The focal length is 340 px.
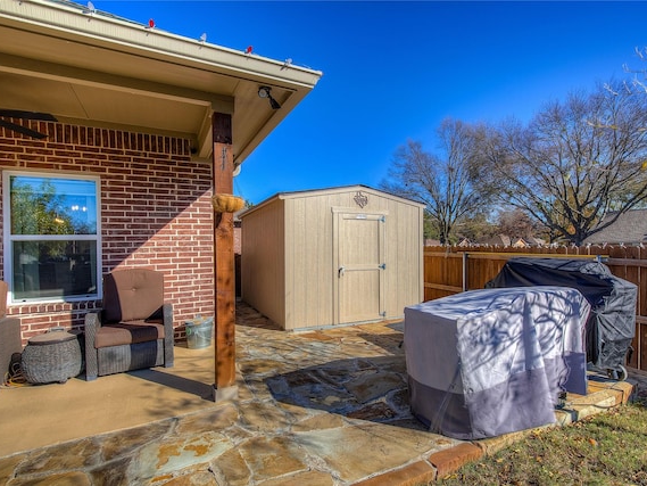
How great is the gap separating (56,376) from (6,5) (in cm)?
316

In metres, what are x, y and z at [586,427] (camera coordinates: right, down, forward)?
(2.11, 1.48, 2.65)

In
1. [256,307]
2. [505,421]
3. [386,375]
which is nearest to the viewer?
[505,421]

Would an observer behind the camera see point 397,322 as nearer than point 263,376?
No

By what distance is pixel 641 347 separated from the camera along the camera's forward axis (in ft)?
13.2

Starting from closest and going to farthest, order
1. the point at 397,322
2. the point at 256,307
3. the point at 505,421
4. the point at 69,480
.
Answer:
the point at 69,480, the point at 505,421, the point at 397,322, the point at 256,307

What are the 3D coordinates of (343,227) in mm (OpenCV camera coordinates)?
(379, -291, 6126)

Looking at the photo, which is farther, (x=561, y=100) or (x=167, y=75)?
(x=561, y=100)

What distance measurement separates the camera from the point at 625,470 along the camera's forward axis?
2.14 metres

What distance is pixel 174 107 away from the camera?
12.3ft

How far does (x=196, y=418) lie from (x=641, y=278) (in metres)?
5.20

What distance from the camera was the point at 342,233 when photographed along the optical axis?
20.1 ft

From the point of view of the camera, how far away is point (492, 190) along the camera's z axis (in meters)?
20.5

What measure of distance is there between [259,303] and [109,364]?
3.83 metres

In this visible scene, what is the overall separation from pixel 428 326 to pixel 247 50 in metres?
2.56

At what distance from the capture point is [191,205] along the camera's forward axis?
193 inches

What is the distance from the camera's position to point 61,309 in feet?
13.6

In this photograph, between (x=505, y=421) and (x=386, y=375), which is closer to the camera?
(x=505, y=421)

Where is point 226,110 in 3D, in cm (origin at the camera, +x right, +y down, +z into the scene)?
(-88, -120, 309)

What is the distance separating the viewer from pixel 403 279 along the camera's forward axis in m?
6.74

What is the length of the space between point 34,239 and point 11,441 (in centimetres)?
254

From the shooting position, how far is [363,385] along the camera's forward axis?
339cm

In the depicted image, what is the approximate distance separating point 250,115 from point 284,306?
10.6ft
